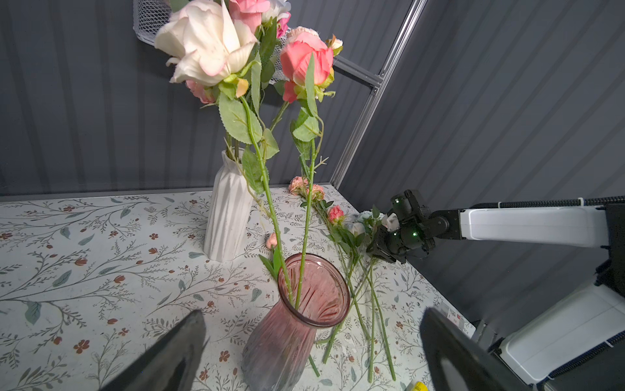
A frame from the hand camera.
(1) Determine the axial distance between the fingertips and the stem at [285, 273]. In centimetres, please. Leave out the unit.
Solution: 15.0
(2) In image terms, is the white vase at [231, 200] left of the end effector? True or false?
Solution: true
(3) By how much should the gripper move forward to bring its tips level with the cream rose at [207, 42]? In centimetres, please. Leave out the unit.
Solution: 14.4
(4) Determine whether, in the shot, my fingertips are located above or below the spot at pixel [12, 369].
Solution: above
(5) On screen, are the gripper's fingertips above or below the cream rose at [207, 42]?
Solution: below
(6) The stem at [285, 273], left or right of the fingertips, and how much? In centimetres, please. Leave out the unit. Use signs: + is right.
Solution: -3.3
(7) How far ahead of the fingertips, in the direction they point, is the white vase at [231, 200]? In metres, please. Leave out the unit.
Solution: 0.315
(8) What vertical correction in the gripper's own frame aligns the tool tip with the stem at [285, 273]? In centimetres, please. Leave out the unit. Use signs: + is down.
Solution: 12.3
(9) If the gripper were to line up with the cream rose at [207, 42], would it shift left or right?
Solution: left
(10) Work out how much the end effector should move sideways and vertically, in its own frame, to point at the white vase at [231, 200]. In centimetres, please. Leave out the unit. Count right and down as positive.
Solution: [-15.3, 10.9]
